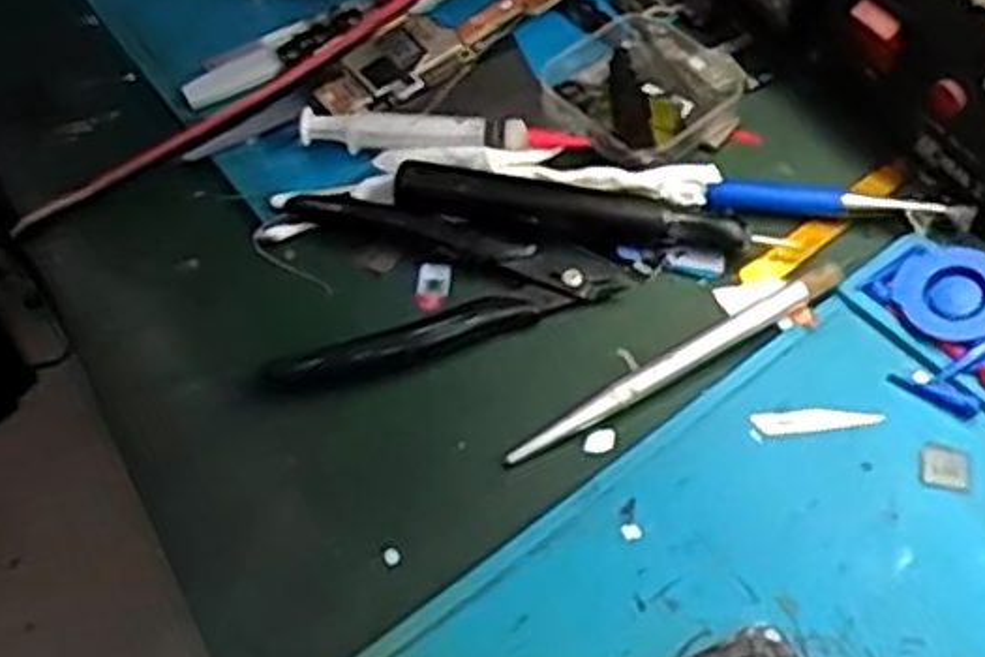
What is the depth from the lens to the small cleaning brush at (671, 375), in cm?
39.6
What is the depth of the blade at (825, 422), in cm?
38.1
